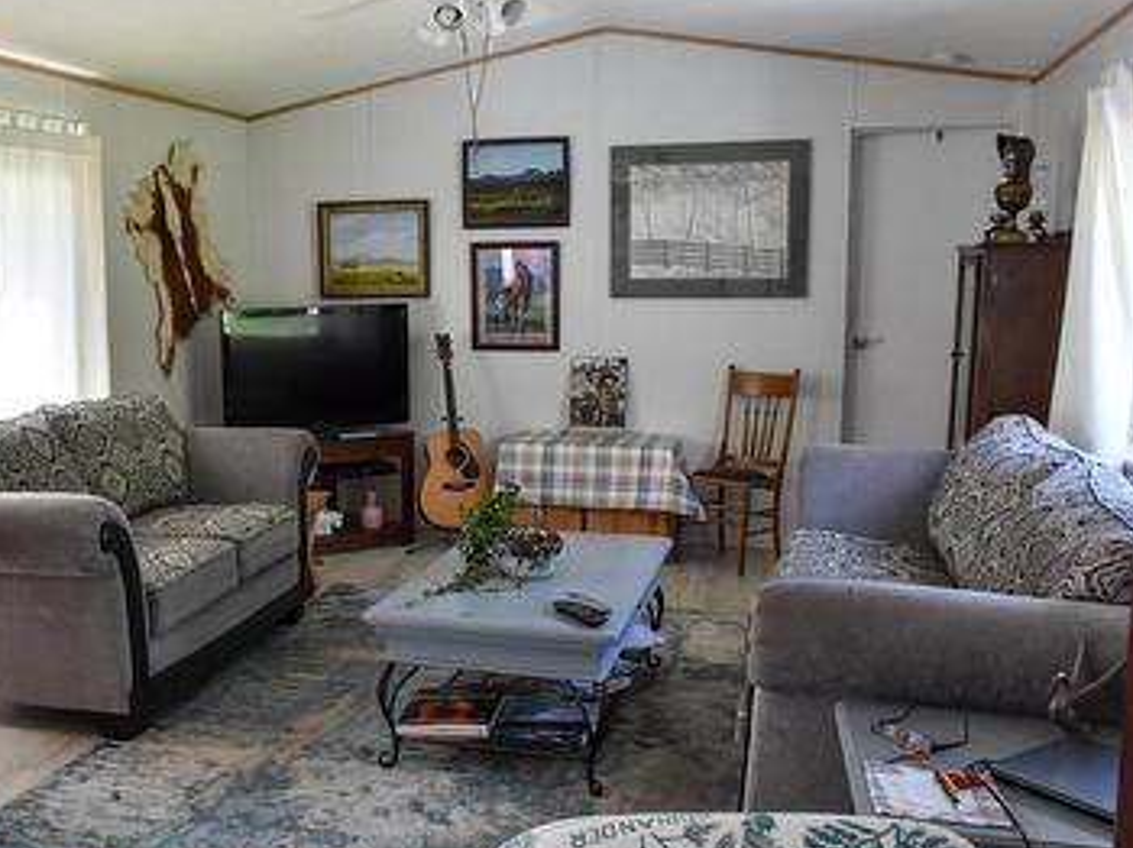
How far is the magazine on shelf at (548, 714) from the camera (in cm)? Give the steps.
Edge pixels: (496, 714), (601, 720)
Physical span across the line of sight ≈ 28.9 cm
Span in pixels = √((601 − 496)² + (720 − 714)²) = 105 px
Focal length ≈ 1280 px
Distance from the camera = focal length × physical span / span in pixels = 1280 × 28.9 / 105 = 352.3 cm
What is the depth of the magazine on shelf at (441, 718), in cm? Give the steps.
Edge pixels: (400, 716), (497, 715)
Physical span across the line of sight ≈ 26.7 cm
Span in pixels = √((497 − 400)² + (716 − 715)²) = 97 px
Distance from the camera = focal length × physical span / span in pixels = 1280 × 26.7 / 97 = 352.3 cm
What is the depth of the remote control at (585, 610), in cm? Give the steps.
Edge pixels: (554, 599), (608, 620)
Physical span across the line of sight ≈ 15.2 cm
Span in pixels = √((608 − 554)² + (620 − 599)²) = 58 px
Distance from the camera = focal length × physical span / span in pixels = 1280 × 15.2 / 58 = 335.4 cm
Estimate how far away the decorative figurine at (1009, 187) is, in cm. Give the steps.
Edge pixels: (1017, 134), (1008, 239)
Physical span across the line of sight ≈ 35.9 cm
Span in pixels = √((1017 − 1008)² + (239 − 134)²) = 105 px
Distance from the camera = focal length × physical span / span in pixels = 1280 × 35.9 / 105 = 437.6 cm
